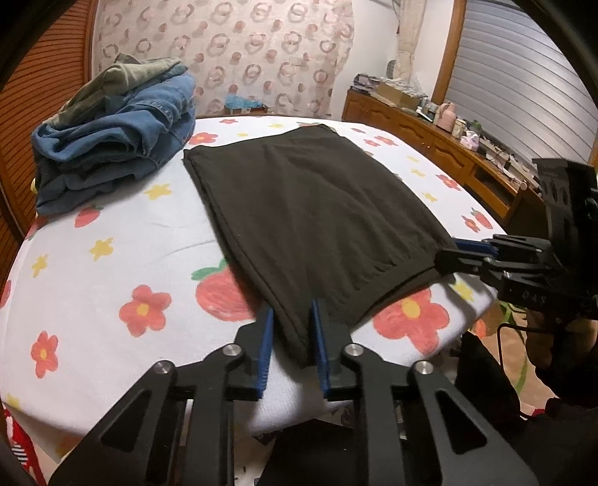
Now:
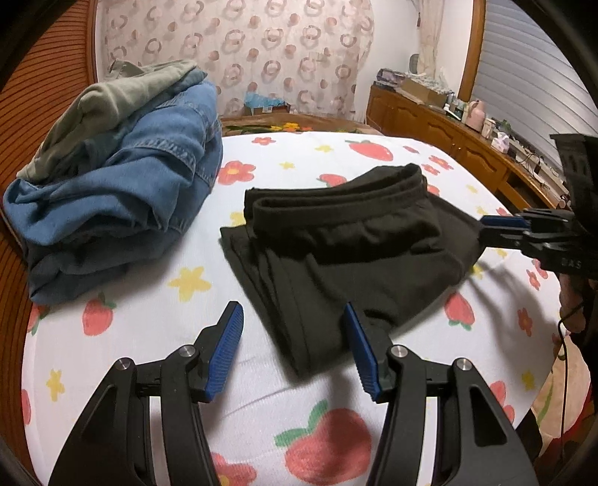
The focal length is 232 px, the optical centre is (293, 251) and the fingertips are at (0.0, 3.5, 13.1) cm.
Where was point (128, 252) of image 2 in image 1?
[120, 171]
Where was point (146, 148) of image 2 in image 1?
[143, 105]
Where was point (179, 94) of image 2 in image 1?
[166, 80]
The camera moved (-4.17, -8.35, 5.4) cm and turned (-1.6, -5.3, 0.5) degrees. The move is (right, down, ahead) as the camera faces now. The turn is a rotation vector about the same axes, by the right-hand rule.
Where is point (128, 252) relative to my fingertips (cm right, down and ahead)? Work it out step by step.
In image 1: (120, 171)
Lens distortion: too large to triangulate
Depth ≈ 12.9 cm
Right of the camera ≈ -11.2 cm
Down from the camera ≈ 0.1 cm
From the fingertips = (right, down, depth) - fingertips = (-11.2, 0.1, 12.9) - (0.0, 3.5, 13.1) = (-11.2, -3.4, -0.2) cm
Between the fingers? no
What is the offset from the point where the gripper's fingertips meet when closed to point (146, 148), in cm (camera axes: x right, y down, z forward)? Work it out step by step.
In image 1: (143, 105)
Lens distortion: too large to triangulate
Depth ≈ 11.4 cm
Right of the camera ≈ -9.3 cm
Down from the camera ≈ -6.5 cm
From the fingertips = (right, down, depth) - fingertips = (-9.3, -6.5, 11.4) - (0.0, 3.5, 13.1) = (-9.3, -10.0, -1.7) cm
Between the fingers? no
